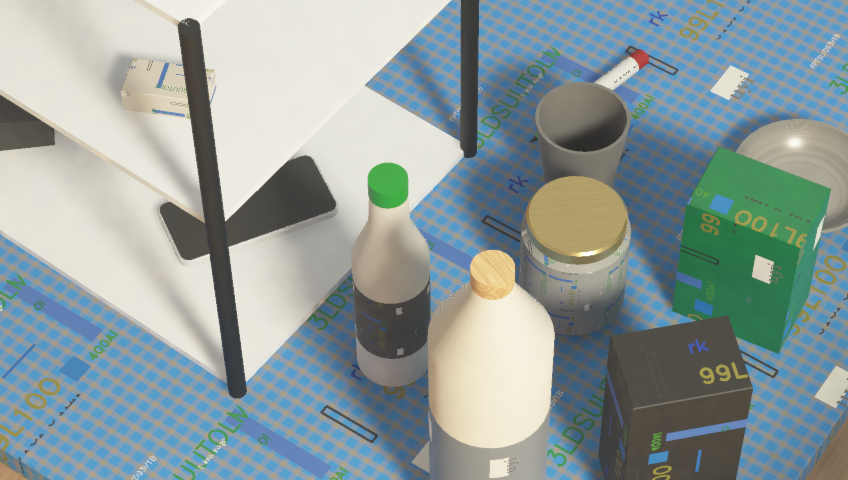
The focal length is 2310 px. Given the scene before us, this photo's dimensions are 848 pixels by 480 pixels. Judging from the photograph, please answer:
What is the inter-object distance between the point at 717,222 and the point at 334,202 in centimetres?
34.6

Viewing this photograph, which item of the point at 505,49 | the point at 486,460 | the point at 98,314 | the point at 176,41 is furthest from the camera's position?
the point at 505,49

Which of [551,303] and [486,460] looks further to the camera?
[551,303]

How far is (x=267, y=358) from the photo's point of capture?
6.133ft

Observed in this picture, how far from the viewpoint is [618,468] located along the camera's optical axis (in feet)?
5.694

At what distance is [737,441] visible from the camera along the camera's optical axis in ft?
5.603

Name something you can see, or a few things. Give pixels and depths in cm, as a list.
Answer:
- box [159,88]: 172.6 cm
- cup [581,130]: 195.7 cm

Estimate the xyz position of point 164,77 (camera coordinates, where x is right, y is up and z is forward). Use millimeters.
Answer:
(-195, 122, 1732)

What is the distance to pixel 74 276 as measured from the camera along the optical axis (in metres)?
1.914

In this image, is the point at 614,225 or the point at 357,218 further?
the point at 357,218

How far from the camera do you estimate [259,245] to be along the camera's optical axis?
193.2 cm

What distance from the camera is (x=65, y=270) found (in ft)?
6.293

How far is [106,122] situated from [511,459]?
0.397m

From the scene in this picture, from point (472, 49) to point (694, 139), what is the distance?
24.0 centimetres

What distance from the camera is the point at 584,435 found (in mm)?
1825

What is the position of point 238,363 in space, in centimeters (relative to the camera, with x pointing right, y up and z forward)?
(-14.5, -9.7, 181.1)

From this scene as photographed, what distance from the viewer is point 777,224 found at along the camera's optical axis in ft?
5.796

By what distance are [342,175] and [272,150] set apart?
10.29 inches
